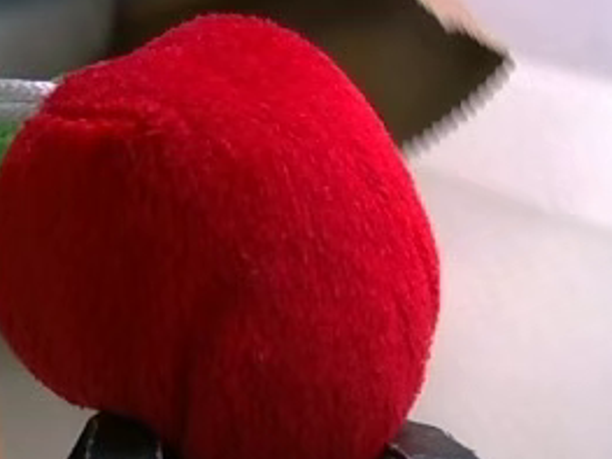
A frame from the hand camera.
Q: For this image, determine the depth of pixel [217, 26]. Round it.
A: I'd estimate 9 centimeters.
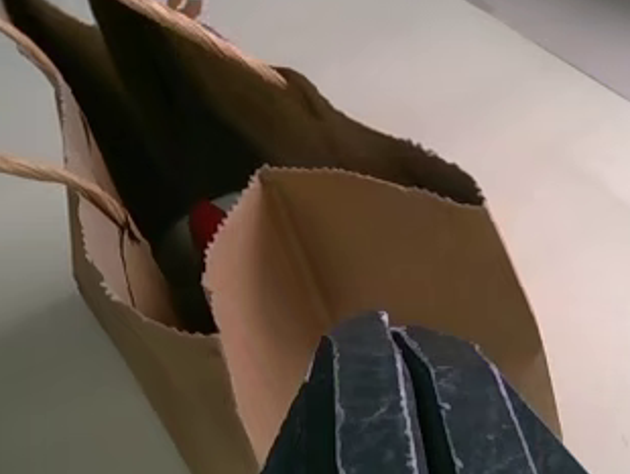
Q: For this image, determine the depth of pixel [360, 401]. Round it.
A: I'd estimate 7 centimeters.
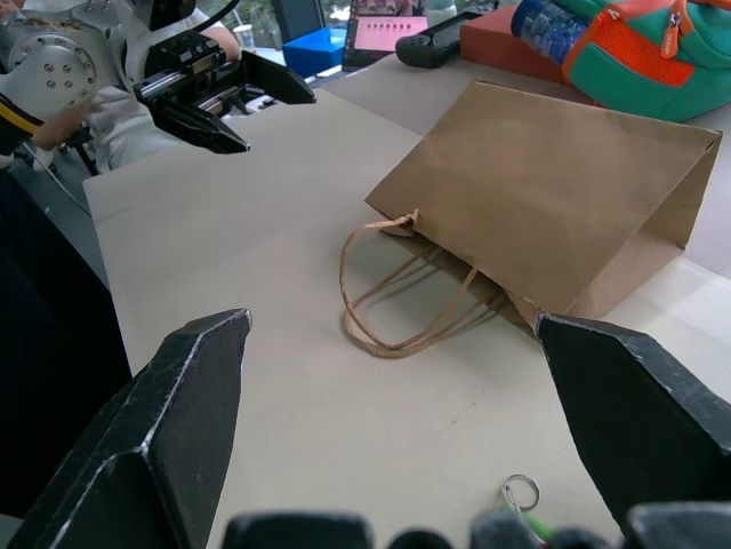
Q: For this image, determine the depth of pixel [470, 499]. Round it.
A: I'd estimate 23 centimeters.
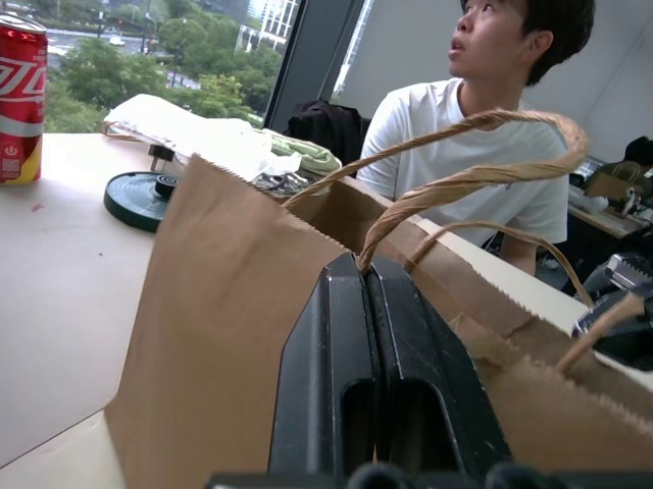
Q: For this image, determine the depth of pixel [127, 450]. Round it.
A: I'd estimate 19 centimeters.
